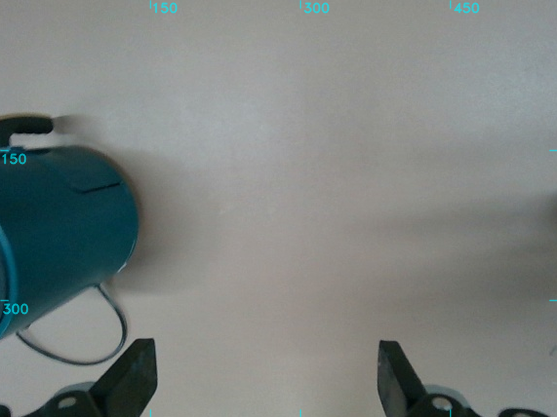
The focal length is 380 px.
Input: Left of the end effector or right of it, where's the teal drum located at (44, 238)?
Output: left
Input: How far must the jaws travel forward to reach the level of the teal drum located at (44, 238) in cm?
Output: 25.6
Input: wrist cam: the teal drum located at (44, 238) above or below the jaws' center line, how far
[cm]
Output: 2.2 up
